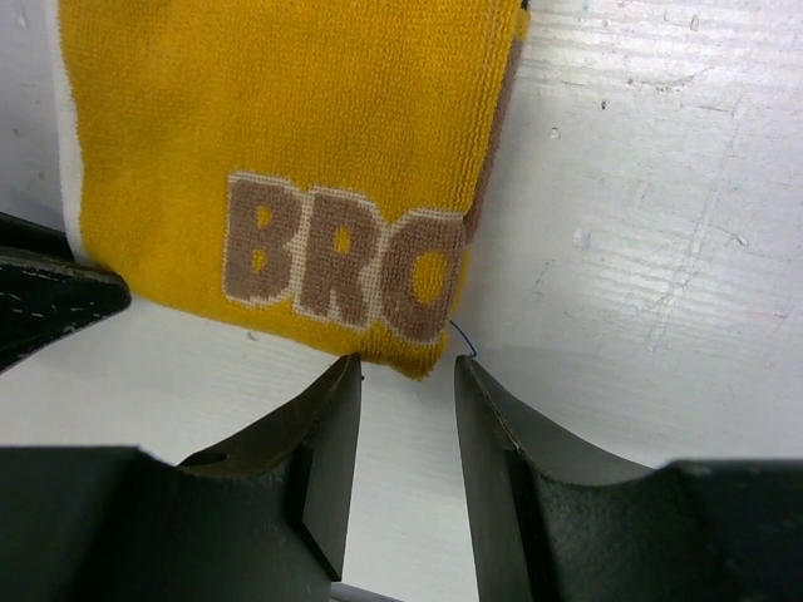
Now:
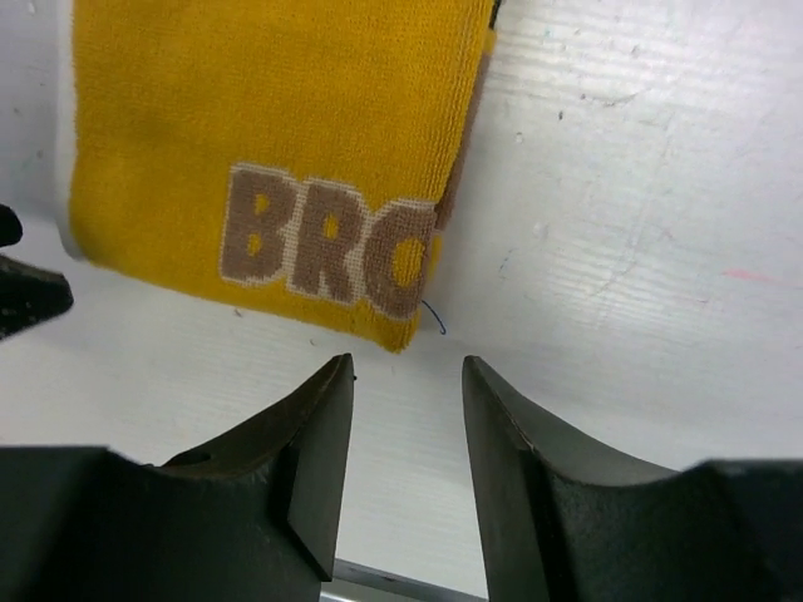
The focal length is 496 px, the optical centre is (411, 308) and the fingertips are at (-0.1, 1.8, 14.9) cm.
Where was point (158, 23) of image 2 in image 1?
[146, 20]
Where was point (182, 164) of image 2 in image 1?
[182, 174]
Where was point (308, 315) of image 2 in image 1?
[315, 339]
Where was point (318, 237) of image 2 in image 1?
[327, 252]
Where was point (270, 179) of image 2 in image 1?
[271, 190]
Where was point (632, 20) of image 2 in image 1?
out of view
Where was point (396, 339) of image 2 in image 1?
[417, 365]
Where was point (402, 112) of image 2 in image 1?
[419, 111]
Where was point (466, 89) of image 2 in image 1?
[492, 83]
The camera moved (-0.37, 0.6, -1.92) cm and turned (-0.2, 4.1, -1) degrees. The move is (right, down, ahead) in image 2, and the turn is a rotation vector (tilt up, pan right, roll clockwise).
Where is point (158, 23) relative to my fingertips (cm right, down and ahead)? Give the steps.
In image 1: (146, 20)
Lens distortion: small
Corrected for the turn = (146, 20) rotated by (0.2, -4.1, 1) degrees = (103, 0)
Disparity in x = 103 − 158 = -55 px
Pixels from centre = 103 − 411 = -308 px
Depth = (focal length × move right − pixels from centre × move ahead) ÷ disparity = (496 × (-0.37) − (-308) × (-1.92)) ÷ (-55) = (-183.52 − 591.36) ÷ (-55) = -774.88 ÷ (-55) = 14.1 cm
Right of the camera ≈ -7.3 cm
Down from the camera ≈ -8.3 cm
From the fingertips = (right, down, depth) − fingertips = (-7.3, -8.3, 14.1) − (-0.1, 1.8, 14.9) = (-7.2, -10.1, -0.8) cm
Would closing now pinch that exact spot? no
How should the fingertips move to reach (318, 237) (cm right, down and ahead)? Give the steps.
In image 1: (327, 252)
Lens distortion: small
Corrected for the turn = (327, 252) rotated by (0.2, -4.1, 1) degrees = (291, 248)
Disparity in x = 291 − 318 = -27 px
Pixels from centre = 291 − 411 = -120 px
Depth = (focal length × move right − pixels from centre × move ahead) ÷ disparity = (496 × (-0.37) − (-120) × (-1.92)) ÷ (-27) = (-183.52 − 230.4) ÷ (-27) = -413.92 ÷ (-27) = 15.3 cm
Right of the camera = (x − centre x) × depth ÷ focal length = (318 − 411) × 15.3 ÷ 496 = -2.9 cm
Down from the camera = (y − centre y) × depth ÷ focal length = (237 − 308) × 15.3 ÷ 496 = -2.2 cm
From the fingertips = (right, down, depth) − fingertips = (-2.9, -2.2, 15.3) − (-0.1, 1.8, 14.9) = (-2.8, -4.0, 0.4) cm
Would closing now pinch that exact spot? no
